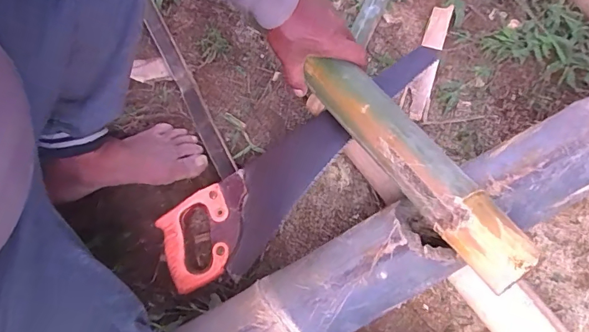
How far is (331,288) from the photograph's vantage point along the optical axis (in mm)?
445

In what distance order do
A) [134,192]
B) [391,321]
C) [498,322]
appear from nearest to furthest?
[498,322] < [391,321] < [134,192]

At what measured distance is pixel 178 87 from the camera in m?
0.686

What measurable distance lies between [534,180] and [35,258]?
507 mm

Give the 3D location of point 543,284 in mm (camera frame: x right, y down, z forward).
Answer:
(337, 160, 586)

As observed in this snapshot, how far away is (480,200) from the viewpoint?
0.423m

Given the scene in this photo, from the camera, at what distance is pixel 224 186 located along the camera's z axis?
0.587 meters

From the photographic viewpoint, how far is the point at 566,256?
1.963 ft

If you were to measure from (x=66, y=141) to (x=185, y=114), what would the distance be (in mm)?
183

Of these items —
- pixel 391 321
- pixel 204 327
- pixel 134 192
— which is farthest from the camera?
pixel 134 192

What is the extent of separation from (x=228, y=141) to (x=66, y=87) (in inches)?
9.15

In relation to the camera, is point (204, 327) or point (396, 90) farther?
point (396, 90)

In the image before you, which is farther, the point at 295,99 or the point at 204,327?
the point at 295,99

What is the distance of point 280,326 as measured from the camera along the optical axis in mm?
437

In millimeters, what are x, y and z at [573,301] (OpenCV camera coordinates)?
(373, 181, 578)

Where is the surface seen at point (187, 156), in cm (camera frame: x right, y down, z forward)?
(-15.6, -1.4, 63.1)

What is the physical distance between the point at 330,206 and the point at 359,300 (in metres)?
0.199

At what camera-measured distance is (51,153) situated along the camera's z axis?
541mm

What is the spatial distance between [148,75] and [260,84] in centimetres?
18.8

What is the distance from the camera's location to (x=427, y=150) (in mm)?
456

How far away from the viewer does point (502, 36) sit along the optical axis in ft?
2.266

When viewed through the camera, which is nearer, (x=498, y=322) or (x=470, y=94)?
(x=498, y=322)

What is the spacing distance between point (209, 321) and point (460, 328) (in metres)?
0.329
